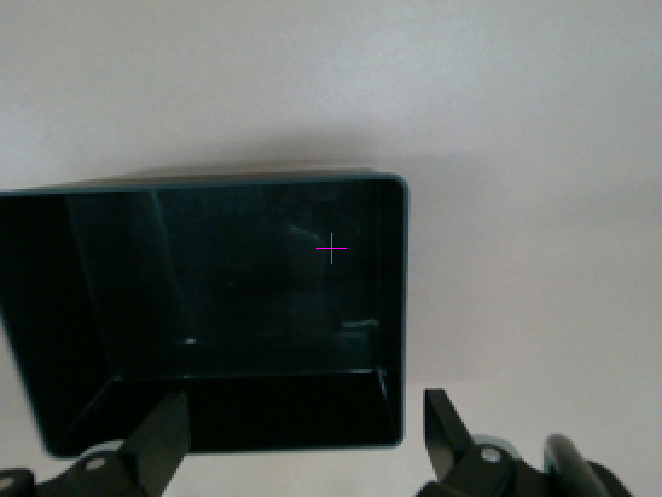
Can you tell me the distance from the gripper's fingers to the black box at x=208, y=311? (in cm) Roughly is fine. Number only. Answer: 28
